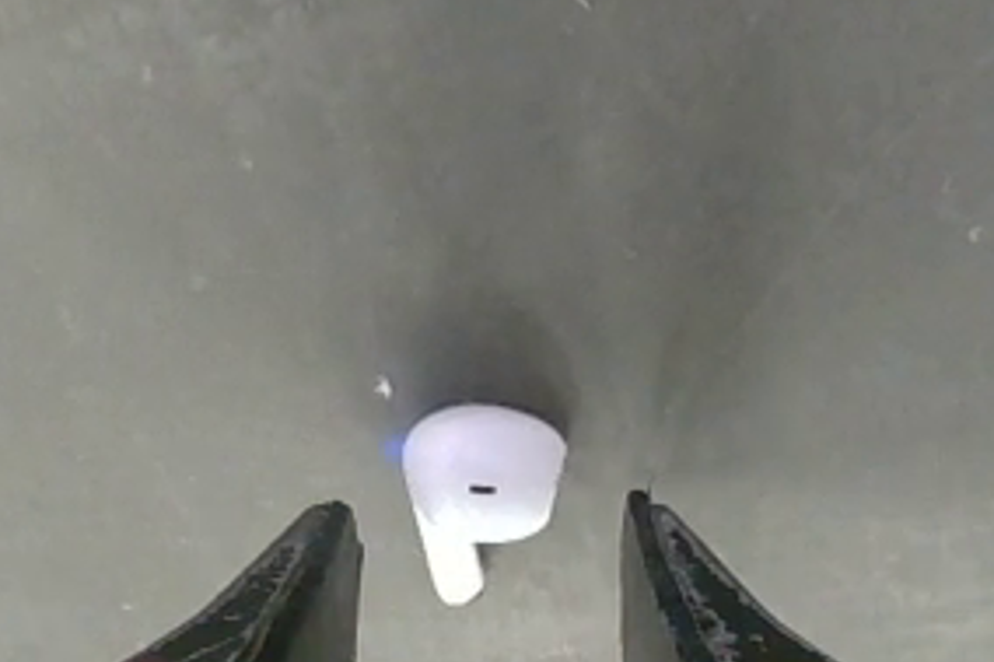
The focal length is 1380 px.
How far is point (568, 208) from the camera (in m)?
0.141
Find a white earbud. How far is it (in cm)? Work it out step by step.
Position in the image: (481, 467)
Endpoints: (418, 516), (557, 478)
Apparent size = √((557 − 418)² + (516 − 478)²) = 144 px
Real size ≈ 1.7 cm
Distance from the camera = focal length × real size / apparent size = 1380 × 1.7 / 144 = 16.3 cm
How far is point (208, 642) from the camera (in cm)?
10.2
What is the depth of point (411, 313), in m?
0.152
